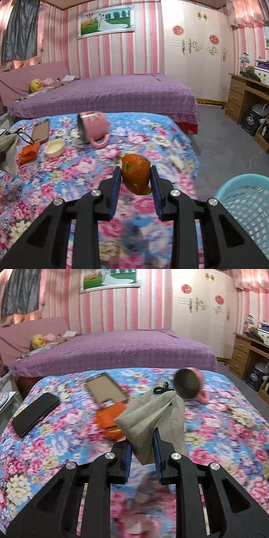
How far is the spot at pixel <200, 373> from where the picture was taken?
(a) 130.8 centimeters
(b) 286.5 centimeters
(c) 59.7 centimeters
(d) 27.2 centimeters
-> d
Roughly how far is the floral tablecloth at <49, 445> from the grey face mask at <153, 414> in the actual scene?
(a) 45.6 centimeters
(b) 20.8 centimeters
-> b
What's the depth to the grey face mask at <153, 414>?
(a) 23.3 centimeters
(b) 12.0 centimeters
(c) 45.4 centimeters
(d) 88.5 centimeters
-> b
